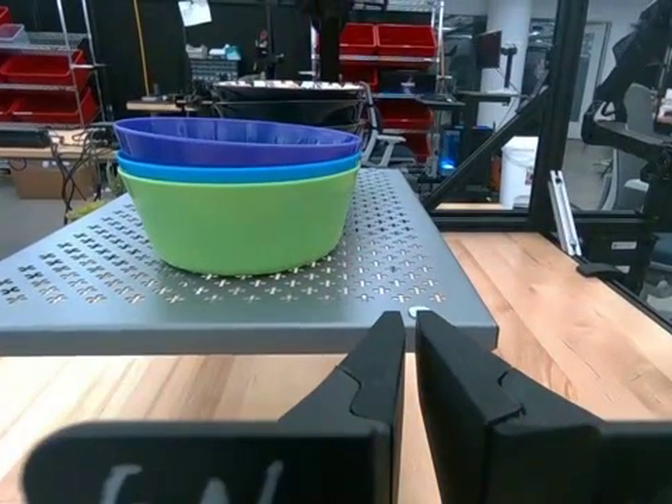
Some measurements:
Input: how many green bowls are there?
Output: just one
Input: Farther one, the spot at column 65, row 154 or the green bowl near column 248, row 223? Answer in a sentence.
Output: Seen from the camera, of the spot at column 65, row 154 and the green bowl near column 248, row 223 the further one is the spot at column 65, row 154.
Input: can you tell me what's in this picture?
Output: a stack of colorful bowls sits on a grey perforated metal surface above a wooden table, with a black gripper in front and a workshop full of shelves and red bins behind.
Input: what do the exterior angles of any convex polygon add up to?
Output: they always add up to 360 degrees, taking one at each corner.
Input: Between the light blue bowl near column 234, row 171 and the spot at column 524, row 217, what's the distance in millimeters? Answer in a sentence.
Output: The estimated distance from the spot at column 524, row 217 to the light blue bowl near column 234, row 171 is 729mm.
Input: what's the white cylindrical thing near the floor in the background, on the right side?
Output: a white bucket
